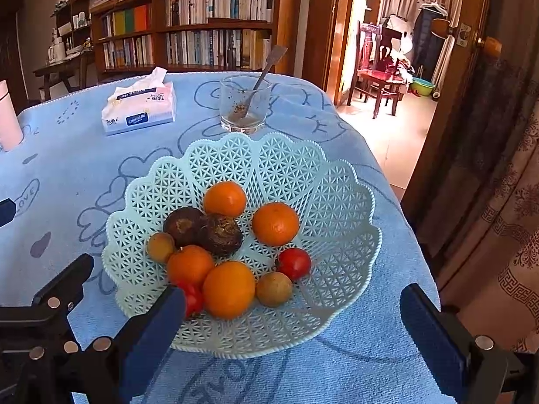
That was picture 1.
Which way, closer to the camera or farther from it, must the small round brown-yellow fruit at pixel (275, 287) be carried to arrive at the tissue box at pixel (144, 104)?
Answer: Farther.
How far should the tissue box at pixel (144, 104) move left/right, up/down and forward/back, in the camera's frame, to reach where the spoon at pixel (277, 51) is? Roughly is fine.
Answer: Right: 21 cm, up: 7 cm, back: 1 cm.
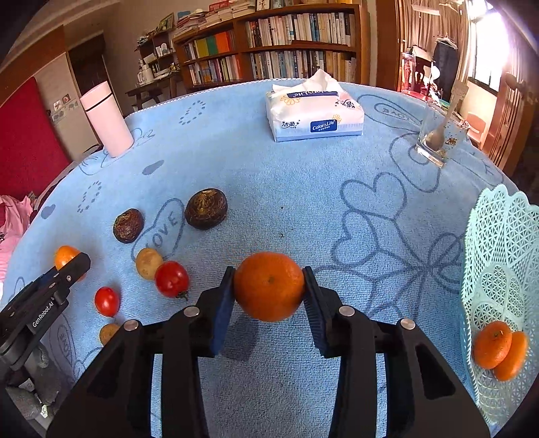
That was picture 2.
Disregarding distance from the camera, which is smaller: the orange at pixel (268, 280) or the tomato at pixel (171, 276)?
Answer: The tomato.
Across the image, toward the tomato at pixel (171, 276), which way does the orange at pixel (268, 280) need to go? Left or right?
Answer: Left.
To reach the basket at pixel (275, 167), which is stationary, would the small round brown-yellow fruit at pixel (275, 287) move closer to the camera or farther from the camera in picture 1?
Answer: Farther.
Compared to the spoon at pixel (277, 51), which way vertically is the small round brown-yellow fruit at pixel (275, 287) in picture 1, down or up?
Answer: Down.
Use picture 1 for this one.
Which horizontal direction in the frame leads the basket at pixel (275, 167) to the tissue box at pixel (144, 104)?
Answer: Left.
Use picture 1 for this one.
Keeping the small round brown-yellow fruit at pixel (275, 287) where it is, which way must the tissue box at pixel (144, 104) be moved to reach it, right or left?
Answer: Right.
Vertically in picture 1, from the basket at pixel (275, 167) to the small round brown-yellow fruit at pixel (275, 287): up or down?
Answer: Down.
